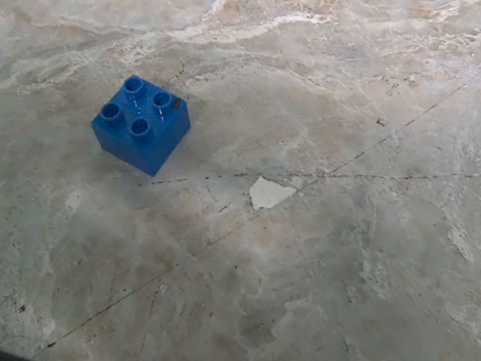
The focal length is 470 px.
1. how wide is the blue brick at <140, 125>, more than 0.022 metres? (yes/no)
Yes
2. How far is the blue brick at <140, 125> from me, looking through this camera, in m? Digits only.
0.212
